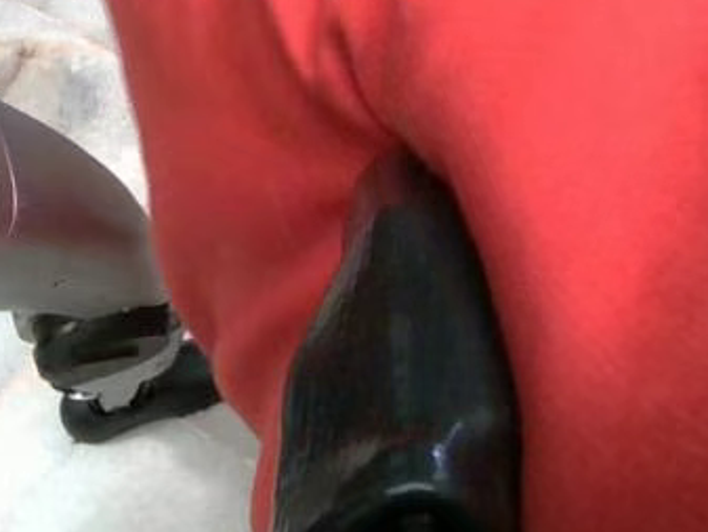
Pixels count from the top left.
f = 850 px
What's the z-distance of the spot at column 101, row 425 from the camera, in cm? Reply in plain English.
From the lens, the spot at column 101, row 425 is about 76.0 centimetres away.
Is it the case that the spot at column 643, row 55 is closer to the camera than the spot at column 209, row 467?
yep
How far back is the spot at column 204, row 486 relative to the spot at column 664, row 238, as seen by the camera, in cm? Reply in plain English.
Subtracting the depth of the spot at column 664, row 238 from that of the spot at column 204, row 486 gives 72.1 centimetres.
Can you tell how far the spot at column 51, row 453 is from the camera, in cm? Reply in plain English.
The distance between the lens and the spot at column 51, row 453 is 80.9 centimetres.
Estimate how far from the lens the spot at column 53, row 249 is. Answer in cm. Reply in plain English.
In camera coordinates, the spot at column 53, row 249 has a depth of 38.4 centimetres.
